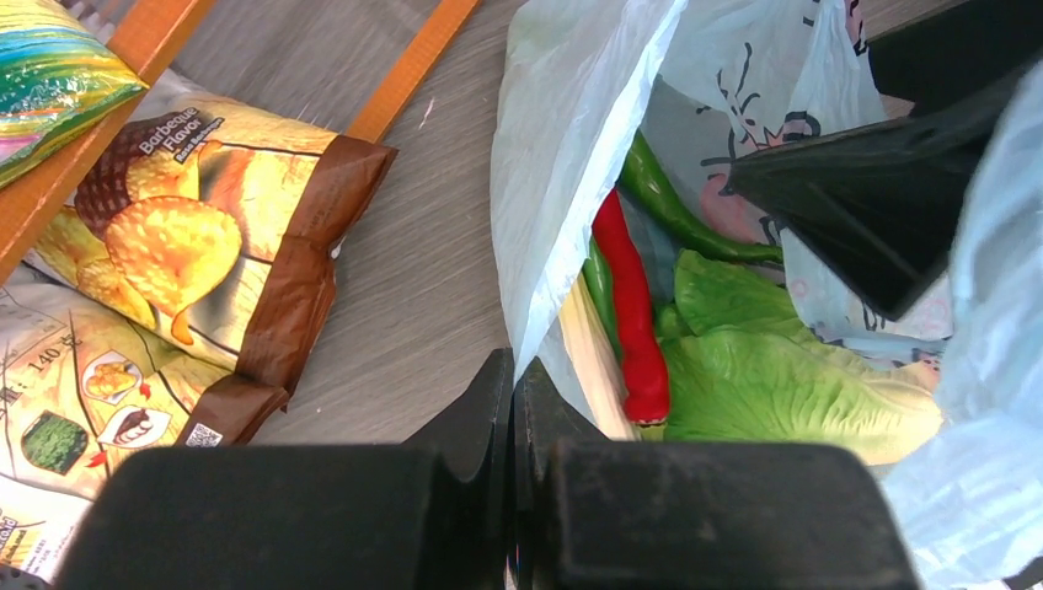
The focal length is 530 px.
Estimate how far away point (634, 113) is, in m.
0.133
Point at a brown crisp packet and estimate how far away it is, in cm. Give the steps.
Position in the image: (193, 236)
Edges: (157, 332), (252, 108)
Size in the image = sqrt((252 - 157)**2 + (332 - 108)**2) = 243 px
Physical size ~ 13.9 cm
Depth = focal length * physical size / size in the image = 530 * 13.9 / 243 = 30.3 cm
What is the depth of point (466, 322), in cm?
37.1
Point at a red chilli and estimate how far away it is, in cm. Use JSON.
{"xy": [646, 377], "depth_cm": 30.4}
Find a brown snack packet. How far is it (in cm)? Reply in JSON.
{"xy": [106, 393], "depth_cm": 27.2}
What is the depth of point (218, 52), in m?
0.361
